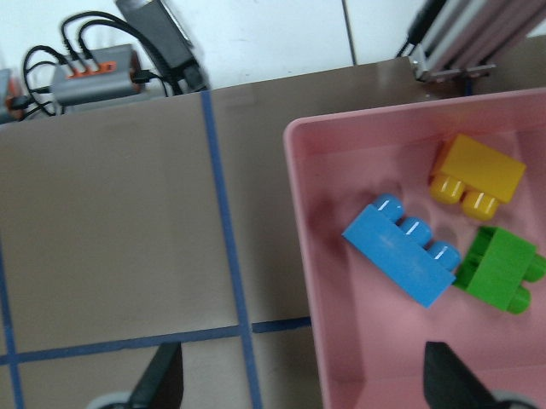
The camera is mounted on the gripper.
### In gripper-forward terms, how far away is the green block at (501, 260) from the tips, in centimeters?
18.0 cm

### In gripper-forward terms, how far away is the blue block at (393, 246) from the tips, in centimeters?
18.3 cm

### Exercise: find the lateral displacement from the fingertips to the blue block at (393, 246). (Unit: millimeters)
88 mm to the right

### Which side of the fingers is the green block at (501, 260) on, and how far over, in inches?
7.1 in to the right

